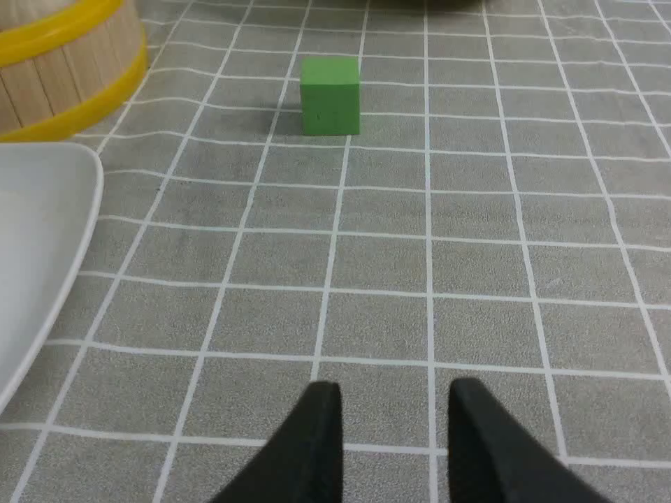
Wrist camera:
sensor-to-surface at (574, 379) distance (mm): 247
the surface at (658, 49) depth estimate (mm): 455
the surface at (132, 179) to the surface at (658, 49) straight line (mm): 375
distant one of the surface at (187, 321), the surface at (254, 212): surface at (254, 212)
the surface at (470, 335) vs the surface at (132, 179) closest: surface at (470, 335)
the surface at (273, 344) range from camera (mm): 265
3D distance between the surface at (187, 321) and the surface at (574, 379) (mm): 162
